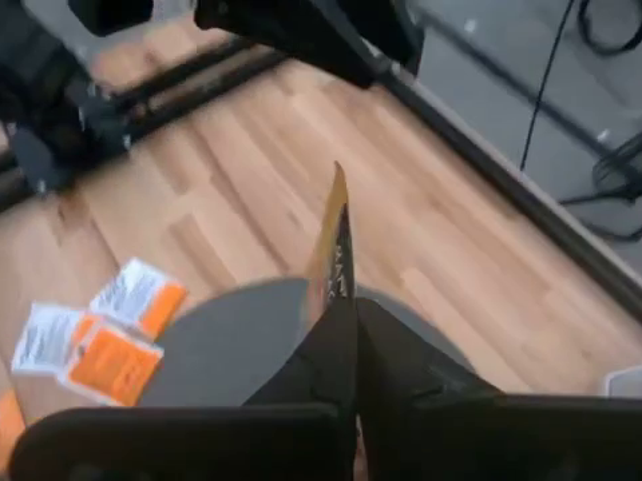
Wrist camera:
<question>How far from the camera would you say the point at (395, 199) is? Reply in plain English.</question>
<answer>Estimated at 49.1 cm.</answer>
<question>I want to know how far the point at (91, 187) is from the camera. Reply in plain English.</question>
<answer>Approximately 50.5 cm.</answer>
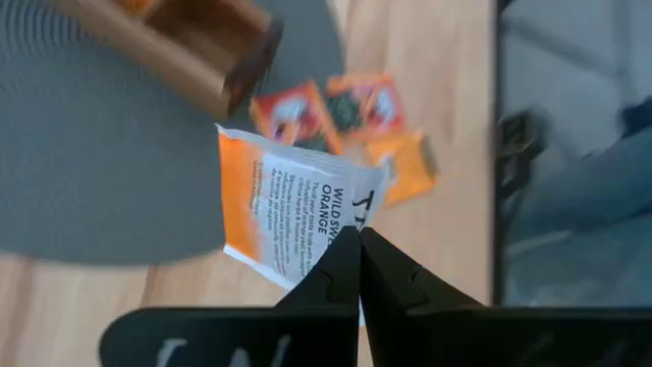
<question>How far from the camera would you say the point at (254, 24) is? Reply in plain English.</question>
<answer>Estimated at 26.8 cm.</answer>
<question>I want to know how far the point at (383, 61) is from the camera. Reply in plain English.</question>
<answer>Approximately 35.9 cm.</answer>
